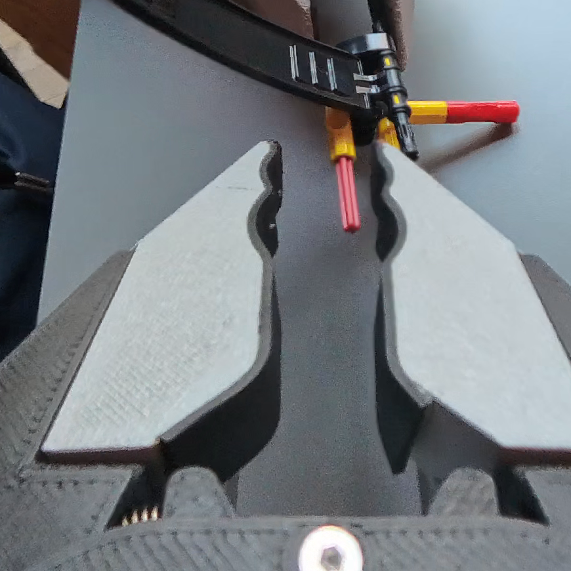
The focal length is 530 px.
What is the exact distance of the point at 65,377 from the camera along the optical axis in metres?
0.078

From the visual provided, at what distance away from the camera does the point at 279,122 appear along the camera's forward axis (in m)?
0.206

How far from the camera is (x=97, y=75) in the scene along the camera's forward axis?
10.50 inches

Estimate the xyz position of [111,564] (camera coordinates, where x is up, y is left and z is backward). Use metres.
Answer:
(-0.025, 0.016, -0.056)

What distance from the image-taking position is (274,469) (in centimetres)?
16.7

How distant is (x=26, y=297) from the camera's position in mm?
280

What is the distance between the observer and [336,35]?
8.19 inches

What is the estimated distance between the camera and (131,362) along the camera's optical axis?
0.258ft

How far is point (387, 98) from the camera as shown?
15.3 cm

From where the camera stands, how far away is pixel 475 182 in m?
0.164
